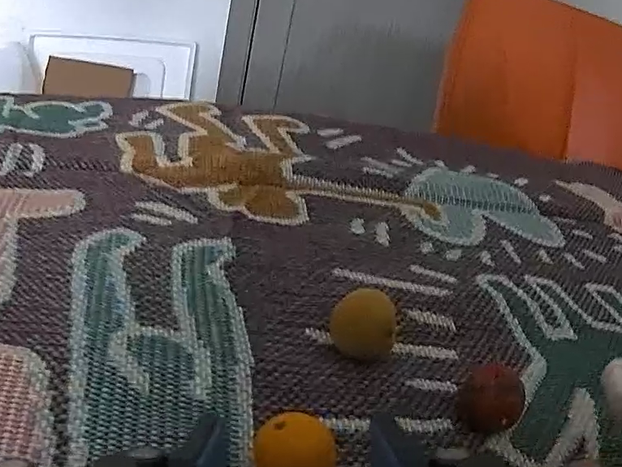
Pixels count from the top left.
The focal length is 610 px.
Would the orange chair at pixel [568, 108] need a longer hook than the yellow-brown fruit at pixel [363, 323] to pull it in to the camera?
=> yes
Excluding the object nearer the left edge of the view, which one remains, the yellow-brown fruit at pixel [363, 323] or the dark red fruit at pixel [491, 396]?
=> the dark red fruit
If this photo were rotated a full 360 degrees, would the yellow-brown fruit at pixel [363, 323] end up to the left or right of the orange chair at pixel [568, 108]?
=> left
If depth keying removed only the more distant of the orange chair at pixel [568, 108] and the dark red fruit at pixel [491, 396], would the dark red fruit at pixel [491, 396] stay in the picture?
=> yes
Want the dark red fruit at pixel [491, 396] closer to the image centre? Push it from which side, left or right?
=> right
